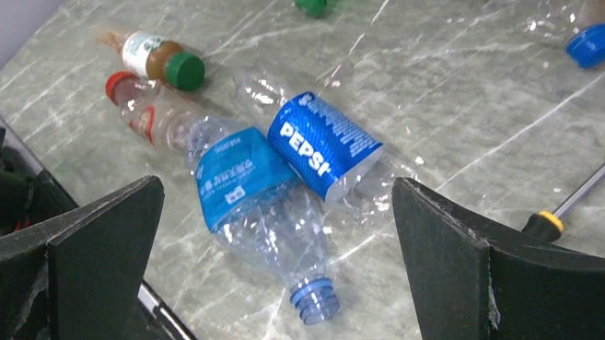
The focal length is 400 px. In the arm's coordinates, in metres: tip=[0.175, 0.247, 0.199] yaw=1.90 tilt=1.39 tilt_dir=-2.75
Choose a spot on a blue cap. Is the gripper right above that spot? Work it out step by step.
Blue cap: at (596, 44)
Spot straight below the gripper: (375, 272)
Offset right in the picture: about 0.181 m
Offset up in the picture: about 0.140 m
Picture right, in the arm's axes = (cos(yaw), sin(yaw)) = (cos(1.90), sin(1.90)) = (-0.323, 0.946)
Picture up, in the arm's axes = (-sin(yaw), cos(yaw)) = (-0.946, -0.323)
Move = offset right * picture right + offset up * picture up = 0.181 * (-0.323, 0.946) + 0.140 * (-0.946, -0.323) = (-0.191, 0.126) m
Goal = tip + move = (0.175, 0.247) + (-0.191, 0.126) = (-0.016, 0.373) m
Distance to move = sqrt((-0.191)^2 + 0.126^2) = 0.229 m
Lined up (within 0.02 m)? 0.229 >= 0.02, so no
